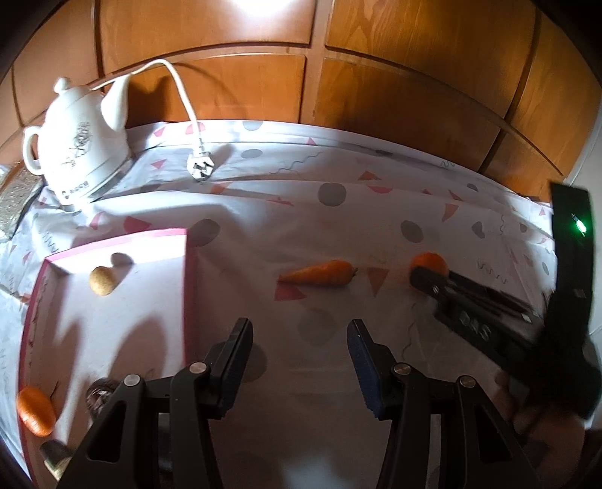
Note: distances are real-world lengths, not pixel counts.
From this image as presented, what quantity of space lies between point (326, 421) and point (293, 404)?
2.5 centimetres

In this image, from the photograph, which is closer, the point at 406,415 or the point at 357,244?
the point at 406,415

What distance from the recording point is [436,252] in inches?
8.95

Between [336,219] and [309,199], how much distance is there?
3.5cm

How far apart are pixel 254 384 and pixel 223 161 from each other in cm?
26.7

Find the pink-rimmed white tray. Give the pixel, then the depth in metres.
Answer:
(113, 320), 0.137 metres

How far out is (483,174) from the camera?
354 mm

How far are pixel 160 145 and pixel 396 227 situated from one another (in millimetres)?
373

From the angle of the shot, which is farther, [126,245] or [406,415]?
[126,245]

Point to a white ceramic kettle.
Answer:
(75, 151)

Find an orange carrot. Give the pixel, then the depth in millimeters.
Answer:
[320,274], 178 millimeters

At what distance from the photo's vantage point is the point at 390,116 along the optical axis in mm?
302

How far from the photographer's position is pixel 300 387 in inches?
5.32

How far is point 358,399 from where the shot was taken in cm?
13.4

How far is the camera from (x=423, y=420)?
0.048 m

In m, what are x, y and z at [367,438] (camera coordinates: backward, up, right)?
(-0.117, -0.119, 0.046)

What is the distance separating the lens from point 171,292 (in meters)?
0.159

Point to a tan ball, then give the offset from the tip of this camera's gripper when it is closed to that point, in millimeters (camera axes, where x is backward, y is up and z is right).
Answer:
(102,280), offset (-7, 19, -159)

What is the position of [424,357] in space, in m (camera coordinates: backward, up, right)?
(-0.157, -0.079, 0.103)

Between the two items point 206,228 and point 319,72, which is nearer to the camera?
point 206,228

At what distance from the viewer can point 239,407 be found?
12.1cm
